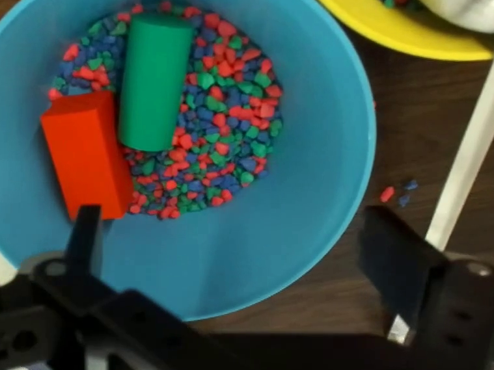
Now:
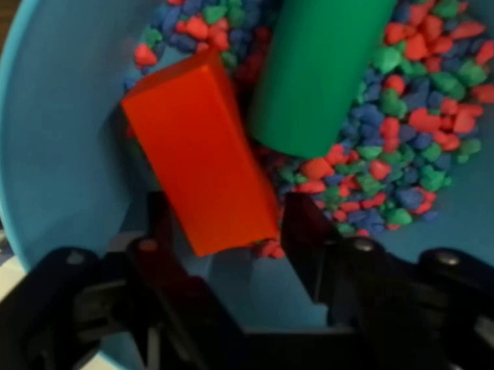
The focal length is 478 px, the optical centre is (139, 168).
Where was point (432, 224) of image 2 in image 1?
[265, 179]
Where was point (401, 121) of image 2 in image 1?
[225, 115]
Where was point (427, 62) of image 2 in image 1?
[235, 76]
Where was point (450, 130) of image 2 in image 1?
[259, 116]
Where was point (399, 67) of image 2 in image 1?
[216, 82]
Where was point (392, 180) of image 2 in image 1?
[235, 154]
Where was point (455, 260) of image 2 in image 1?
on the gripper
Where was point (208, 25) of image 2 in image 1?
[92, 70]
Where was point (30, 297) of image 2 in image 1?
on the gripper
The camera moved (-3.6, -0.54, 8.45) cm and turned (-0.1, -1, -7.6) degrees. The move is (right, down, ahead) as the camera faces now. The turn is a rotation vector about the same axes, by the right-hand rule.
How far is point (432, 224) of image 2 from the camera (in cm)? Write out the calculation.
Same point in image 1: (265, 179)
Lens distortion: small
Corrected for the turn = (265, 179) rotated by (0.1, 1, 7.6) degrees = (271, 195)
Parallax in x = 271 - 432 = -161 px
Pixels from centre = 271 - 139 = 132 px
Depth = (focal length * move right - pixels from centre * move ahead) / parallax = (478 * (-3.6) - 132 * 8.45) / (-161) = (-1720.8 - 1115.4) / (-161) = -2836.2 / (-161) = 17.6 cm
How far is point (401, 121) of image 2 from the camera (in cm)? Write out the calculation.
Same point in image 1: (225, 115)
Lens distortion: small
Corrected for the turn = (225, 115) rotated by (0.1, 1, 7.6) degrees = (240, 126)
Parallax in x = 240 - 401 = -161 px
Pixels from centre = 240 - 139 = 101 px
Depth = (focal length * move right - pixels from centre * move ahead) / parallax = (478 * (-3.6) - 101 * 8.45) / (-161) = (-1720.8 - 853.45) / (-161) = -2574.25 / (-161) = 16.0 cm
